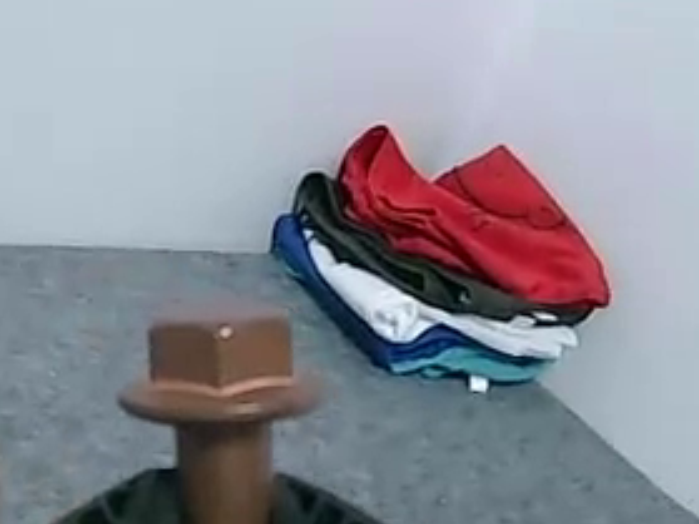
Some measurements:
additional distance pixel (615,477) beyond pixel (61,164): 97 millimetres
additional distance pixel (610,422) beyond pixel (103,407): 247 millimetres
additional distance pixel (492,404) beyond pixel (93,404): 211 millimetres
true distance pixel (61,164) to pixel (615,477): 391 millimetres
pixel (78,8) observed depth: 576 millimetres
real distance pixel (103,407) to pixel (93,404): 5 millimetres
